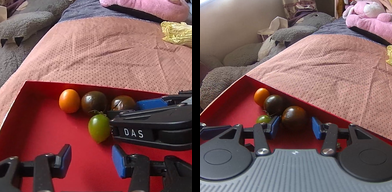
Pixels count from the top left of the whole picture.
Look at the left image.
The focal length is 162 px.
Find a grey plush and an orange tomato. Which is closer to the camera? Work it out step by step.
Grey plush: pixel (3, 49), depth ~ 62.6 cm
Orange tomato: pixel (69, 101), depth ~ 21.5 cm
Depths: 21.5 < 62.6
Closer: orange tomato
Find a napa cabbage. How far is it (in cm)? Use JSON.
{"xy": [190, 36], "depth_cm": 38.9}
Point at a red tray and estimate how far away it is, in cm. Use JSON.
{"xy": [37, 144], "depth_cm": 19.6}
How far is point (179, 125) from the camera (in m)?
0.087
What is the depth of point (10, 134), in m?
0.190
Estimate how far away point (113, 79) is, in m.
0.287
